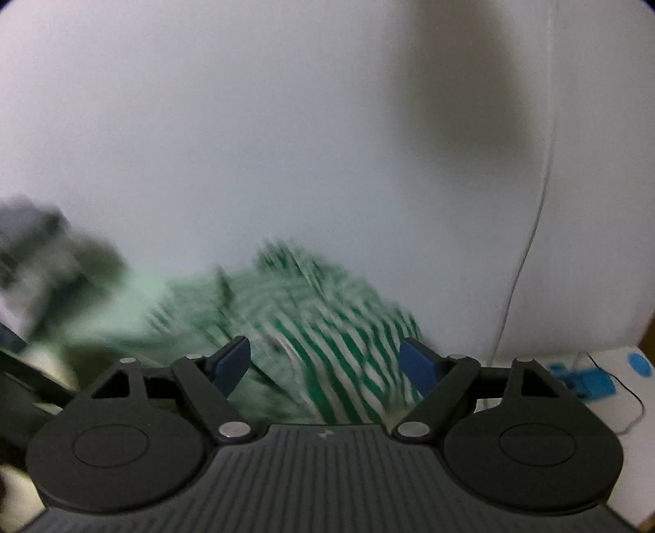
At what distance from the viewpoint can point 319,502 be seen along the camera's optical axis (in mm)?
39

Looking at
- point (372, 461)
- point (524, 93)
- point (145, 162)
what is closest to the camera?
point (372, 461)

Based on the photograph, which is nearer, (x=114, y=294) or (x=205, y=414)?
(x=205, y=414)

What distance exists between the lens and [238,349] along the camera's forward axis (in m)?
0.118

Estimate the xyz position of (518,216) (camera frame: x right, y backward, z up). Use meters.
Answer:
(0.288, -0.372, 0.080)

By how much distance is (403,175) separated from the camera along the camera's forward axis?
1.215 ft

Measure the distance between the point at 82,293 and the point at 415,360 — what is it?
0.487 m

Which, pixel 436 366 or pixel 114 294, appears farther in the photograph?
pixel 114 294

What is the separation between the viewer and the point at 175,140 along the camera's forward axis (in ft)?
1.212

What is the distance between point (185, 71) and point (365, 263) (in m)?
0.375

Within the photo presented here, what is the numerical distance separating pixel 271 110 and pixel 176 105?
14.1cm

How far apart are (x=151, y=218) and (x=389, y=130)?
0.373m

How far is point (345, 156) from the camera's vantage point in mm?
368

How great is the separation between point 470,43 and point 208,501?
0.459 meters

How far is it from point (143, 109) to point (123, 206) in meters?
0.161

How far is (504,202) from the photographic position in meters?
0.367

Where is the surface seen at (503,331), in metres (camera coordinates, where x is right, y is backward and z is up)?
(0.315, -0.452, -0.104)

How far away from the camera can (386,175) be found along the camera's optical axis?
37.4 centimetres

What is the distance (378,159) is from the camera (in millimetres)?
365

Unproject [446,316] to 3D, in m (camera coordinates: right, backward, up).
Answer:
(0.197, -0.447, -0.071)

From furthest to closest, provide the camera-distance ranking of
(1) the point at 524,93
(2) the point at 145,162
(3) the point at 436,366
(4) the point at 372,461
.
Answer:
(2) the point at 145,162, (1) the point at 524,93, (3) the point at 436,366, (4) the point at 372,461

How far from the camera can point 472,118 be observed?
1.065 feet

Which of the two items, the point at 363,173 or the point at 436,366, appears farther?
the point at 363,173
